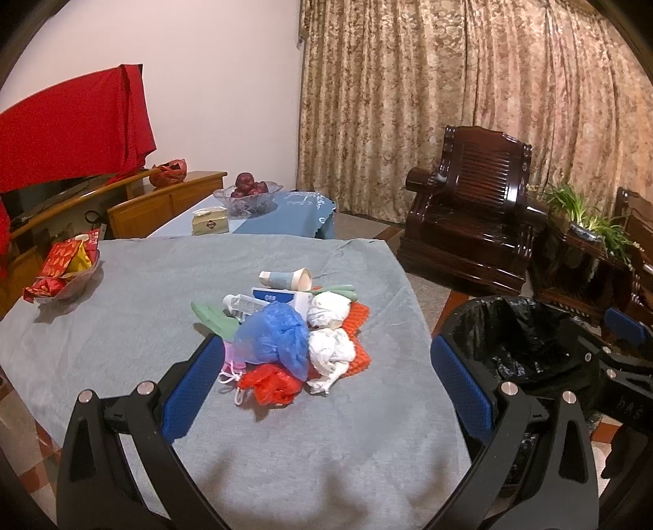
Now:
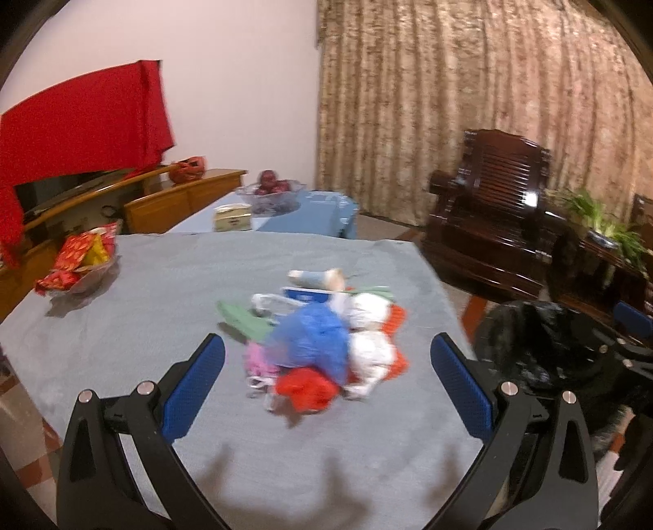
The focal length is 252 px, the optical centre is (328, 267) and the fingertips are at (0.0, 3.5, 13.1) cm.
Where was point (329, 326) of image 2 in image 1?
[290, 325]
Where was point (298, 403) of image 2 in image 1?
[263, 398]
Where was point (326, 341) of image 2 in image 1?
[287, 338]
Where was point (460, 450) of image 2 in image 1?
[422, 445]
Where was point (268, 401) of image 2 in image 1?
[236, 396]
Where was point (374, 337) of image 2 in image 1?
[334, 334]
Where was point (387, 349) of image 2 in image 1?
[346, 346]
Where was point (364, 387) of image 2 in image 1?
[325, 382]
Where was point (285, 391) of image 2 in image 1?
[251, 386]
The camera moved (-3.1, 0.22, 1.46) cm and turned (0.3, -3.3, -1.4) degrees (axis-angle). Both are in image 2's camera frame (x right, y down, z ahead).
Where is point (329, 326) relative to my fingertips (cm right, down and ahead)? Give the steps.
In image 1: (290, 325)
Lens distortion: small
Corrected for the turn = (290, 325) rotated by (-0.3, 3.3, 1.4) degrees = (303, 325)
Shift in x = 303 - 329 = -26 px
Pixels from centre = 303 - 328 = -25 px
Depth = (focal length * move right - pixels from centre * move ahead) / shift = (252 * (-3.1) - (-25) * 1.46) / (-26) = (-781.2 - (-36.5)) / (-26) = -744.7 / (-26) = 28.6 cm
Right of the camera = (x - centre x) * depth / focal length = (329 - 328) * 28.6 / 252 = 0.1 cm
Down from the camera = (y - centre y) * depth / focal length = (326 - 267) * 28.6 / 252 = 6.7 cm
From the fingertips = (right, down, depth) - fingertips = (0.1, 6.7, 28.6) - (0.0, 3.5, 13.1) = (0.1, 3.2, 15.5) cm
If I closed now, would that point be between the fingertips? no
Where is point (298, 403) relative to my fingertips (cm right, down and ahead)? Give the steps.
In image 1: (263, 398)
Lens distortion: too large to triangulate
Depth ≈ 20.9 cm
Right of the camera ≈ -2.8 cm
Down from the camera ≈ 12.7 cm
From the fingertips = (right, down, depth) - fingertips = (-2.8, 12.7, 20.9) - (0.0, 3.5, 13.1) = (-2.8, 9.2, 7.8) cm
If I closed now, would that point be between the fingertips? no
